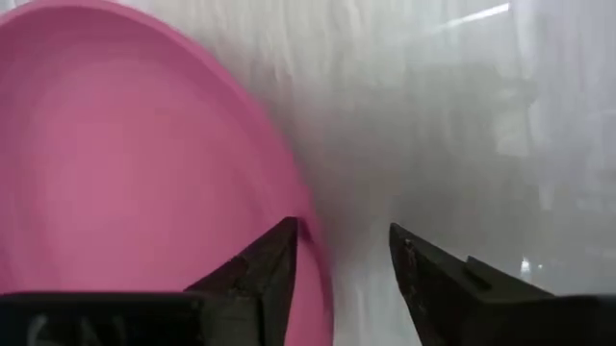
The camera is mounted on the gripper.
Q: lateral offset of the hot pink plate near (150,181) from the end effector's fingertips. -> Left by 7.8 cm
